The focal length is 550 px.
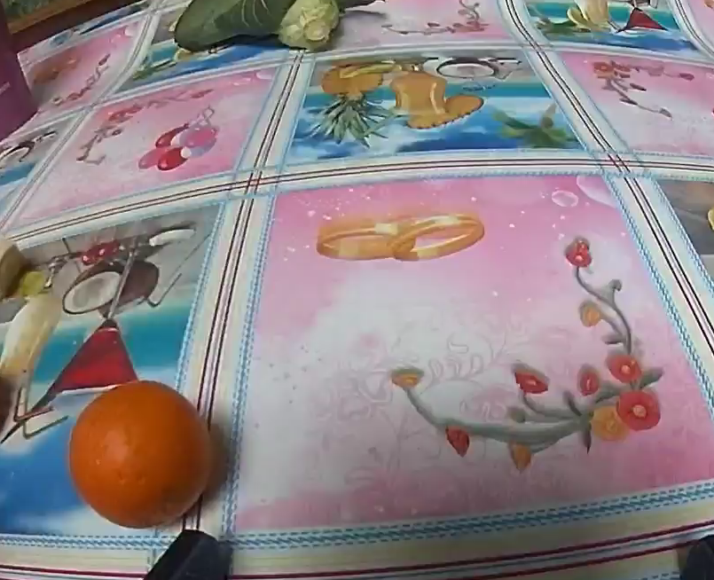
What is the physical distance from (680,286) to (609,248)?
2.7 centimetres

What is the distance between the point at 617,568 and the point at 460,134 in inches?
7.17

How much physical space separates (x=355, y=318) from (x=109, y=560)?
94 mm

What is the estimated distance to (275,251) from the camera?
0.182 metres

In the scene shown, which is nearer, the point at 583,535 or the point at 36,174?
the point at 583,535

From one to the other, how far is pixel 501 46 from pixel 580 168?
0.153 meters

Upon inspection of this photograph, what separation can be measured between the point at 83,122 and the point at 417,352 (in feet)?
0.951

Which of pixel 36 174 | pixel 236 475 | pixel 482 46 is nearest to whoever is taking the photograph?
pixel 236 475

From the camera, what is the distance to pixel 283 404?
138mm

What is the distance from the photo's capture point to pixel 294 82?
291 mm

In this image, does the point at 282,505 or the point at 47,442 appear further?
the point at 47,442

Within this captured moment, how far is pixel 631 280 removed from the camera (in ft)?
0.509

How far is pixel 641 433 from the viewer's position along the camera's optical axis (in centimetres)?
11.8

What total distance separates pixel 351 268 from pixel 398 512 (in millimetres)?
81

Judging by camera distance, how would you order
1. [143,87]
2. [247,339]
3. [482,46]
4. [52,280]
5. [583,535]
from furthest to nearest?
[143,87], [482,46], [52,280], [247,339], [583,535]

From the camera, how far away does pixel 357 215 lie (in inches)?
7.52

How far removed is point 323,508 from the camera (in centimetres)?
11.7

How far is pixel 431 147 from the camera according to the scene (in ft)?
0.720

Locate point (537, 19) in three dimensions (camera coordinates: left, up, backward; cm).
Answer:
(-12.0, 20.2, -34.9)

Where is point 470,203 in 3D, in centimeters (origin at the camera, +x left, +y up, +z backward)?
(-3.9, 3.1, -18.9)

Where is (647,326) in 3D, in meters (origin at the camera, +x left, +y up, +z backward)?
(-0.083, -0.009, -0.141)

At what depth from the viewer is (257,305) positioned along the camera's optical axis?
16.5cm

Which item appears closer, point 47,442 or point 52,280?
point 47,442
